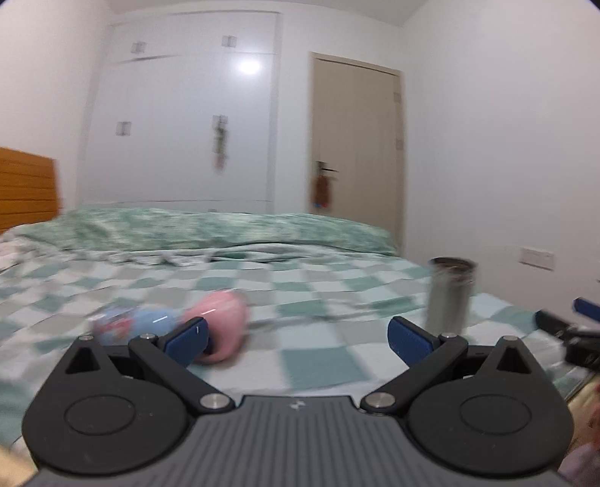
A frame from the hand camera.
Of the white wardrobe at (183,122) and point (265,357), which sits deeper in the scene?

The white wardrobe at (183,122).

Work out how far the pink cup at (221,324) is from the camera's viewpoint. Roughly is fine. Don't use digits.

Thirty-four centimetres.

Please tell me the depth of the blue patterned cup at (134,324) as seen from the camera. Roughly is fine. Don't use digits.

Twenty-nine centimetres.

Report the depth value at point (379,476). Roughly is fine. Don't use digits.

Four centimetres.

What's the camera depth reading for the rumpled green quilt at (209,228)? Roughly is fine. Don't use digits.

One hundred eight centimetres.

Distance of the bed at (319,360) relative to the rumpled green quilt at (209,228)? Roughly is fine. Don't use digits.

Eighty-five centimetres.

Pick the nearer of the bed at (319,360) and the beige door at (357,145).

The bed.

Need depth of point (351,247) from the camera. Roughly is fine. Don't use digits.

One hundred twelve centimetres.

